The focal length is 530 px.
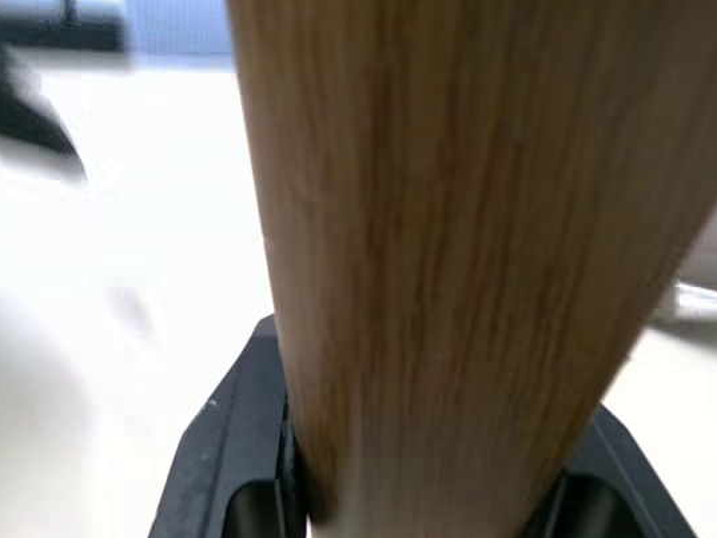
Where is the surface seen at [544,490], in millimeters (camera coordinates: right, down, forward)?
(21, 26, 62)

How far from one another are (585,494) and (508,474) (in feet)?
0.035

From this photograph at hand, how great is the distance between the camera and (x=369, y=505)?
61 millimetres

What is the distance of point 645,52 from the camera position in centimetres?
3.6

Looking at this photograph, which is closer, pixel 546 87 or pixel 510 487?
pixel 546 87

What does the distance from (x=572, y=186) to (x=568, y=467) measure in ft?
0.118

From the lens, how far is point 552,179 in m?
0.040

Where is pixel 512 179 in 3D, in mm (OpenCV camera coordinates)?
(11, -7, 39)

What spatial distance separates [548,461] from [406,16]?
48 mm

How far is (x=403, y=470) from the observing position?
57 mm

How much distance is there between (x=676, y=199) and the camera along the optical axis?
4.4cm

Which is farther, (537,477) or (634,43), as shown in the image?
(537,477)

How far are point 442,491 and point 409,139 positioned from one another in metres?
0.040

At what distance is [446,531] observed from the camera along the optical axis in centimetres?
6.3

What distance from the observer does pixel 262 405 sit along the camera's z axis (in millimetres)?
64

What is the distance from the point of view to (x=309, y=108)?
3.9cm

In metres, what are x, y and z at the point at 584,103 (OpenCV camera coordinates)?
(0.016, -0.012, 0.038)

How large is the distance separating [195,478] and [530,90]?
0.050 metres

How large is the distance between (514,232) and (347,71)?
0.018 meters

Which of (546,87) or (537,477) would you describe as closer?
(546,87)

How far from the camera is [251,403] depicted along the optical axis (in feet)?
0.211
